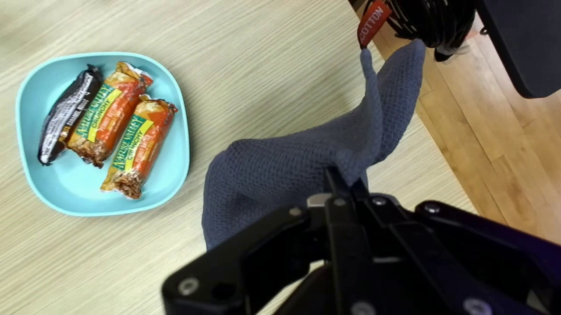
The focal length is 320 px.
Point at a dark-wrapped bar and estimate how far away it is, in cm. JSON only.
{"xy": [68, 116], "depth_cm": 36.6}
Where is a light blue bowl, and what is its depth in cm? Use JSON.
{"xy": [79, 195], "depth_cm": 39.3}
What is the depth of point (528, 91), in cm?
34.4
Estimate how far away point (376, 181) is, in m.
0.43
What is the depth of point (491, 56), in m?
1.19
